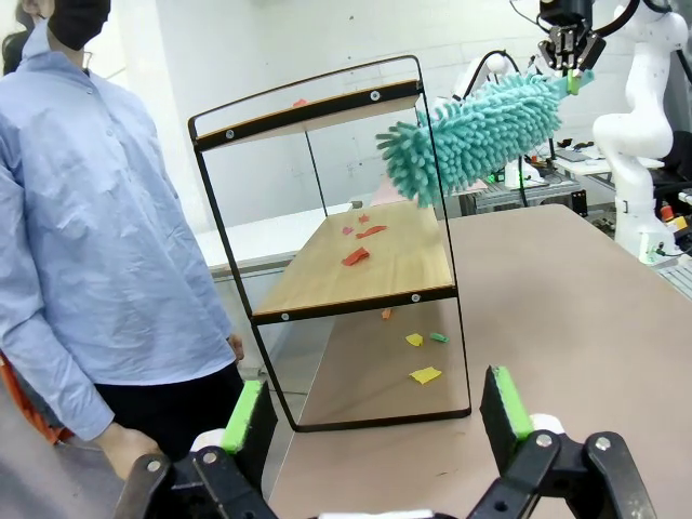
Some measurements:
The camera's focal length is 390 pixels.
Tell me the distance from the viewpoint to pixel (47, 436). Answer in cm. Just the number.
190.5

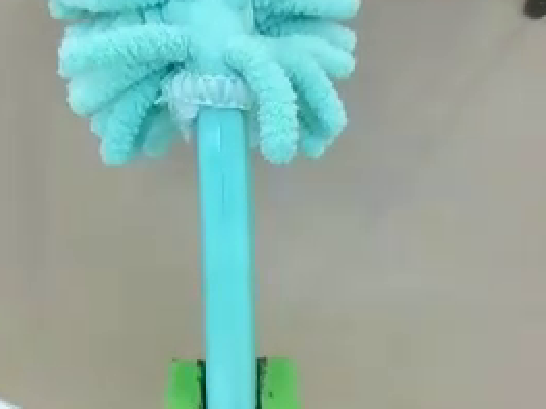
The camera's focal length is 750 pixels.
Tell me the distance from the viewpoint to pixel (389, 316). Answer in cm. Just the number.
48.9

